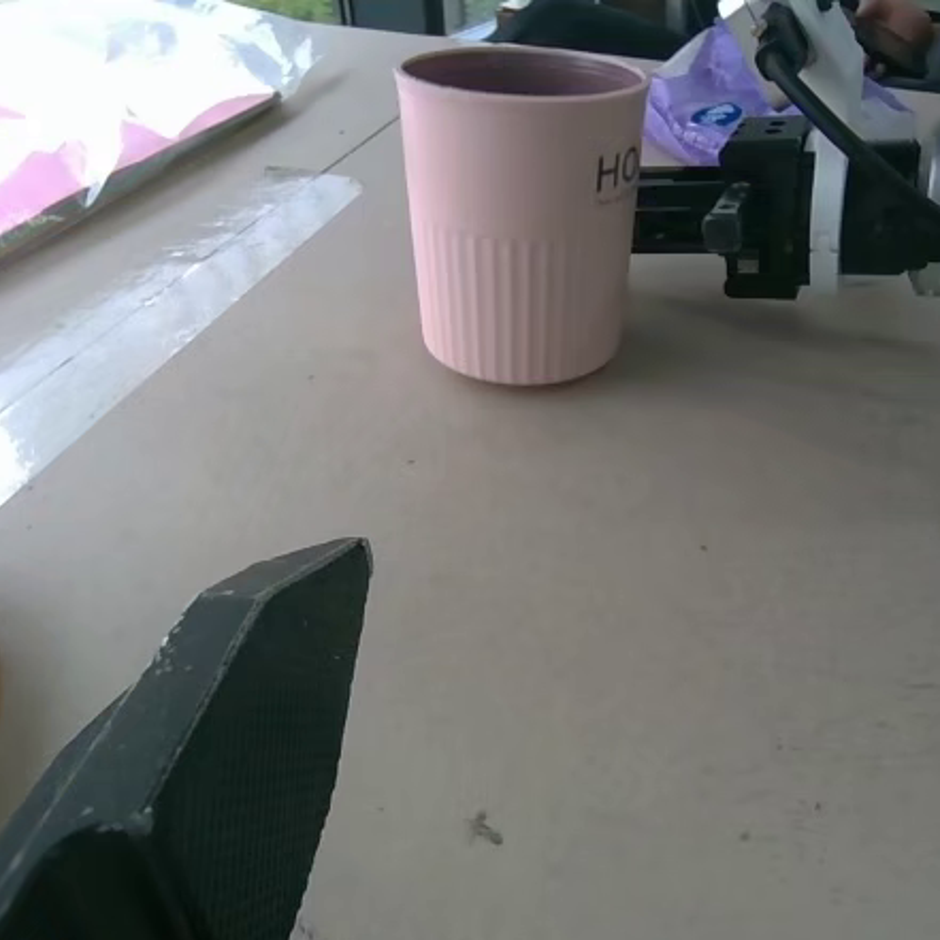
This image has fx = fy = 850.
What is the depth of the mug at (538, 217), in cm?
28.6
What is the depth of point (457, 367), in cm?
30.6
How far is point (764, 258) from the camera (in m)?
0.312
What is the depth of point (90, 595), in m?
0.227
